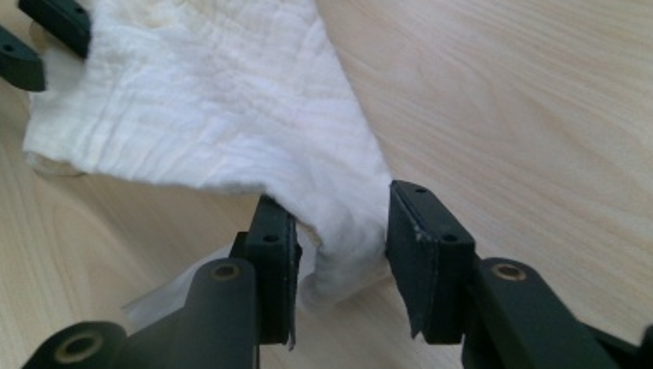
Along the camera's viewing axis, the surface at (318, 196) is 10 centimetres out.
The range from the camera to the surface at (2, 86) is 22 centimetres.
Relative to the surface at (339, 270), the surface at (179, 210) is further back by 6 centimetres.
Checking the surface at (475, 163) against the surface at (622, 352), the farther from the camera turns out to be the surface at (475, 163).
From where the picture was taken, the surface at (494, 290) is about 7 centimetres away.
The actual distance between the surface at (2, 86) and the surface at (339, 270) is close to 26 centimetres.
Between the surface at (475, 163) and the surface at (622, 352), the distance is 10 centimetres.
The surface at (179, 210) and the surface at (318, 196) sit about 9 centimetres from each other.
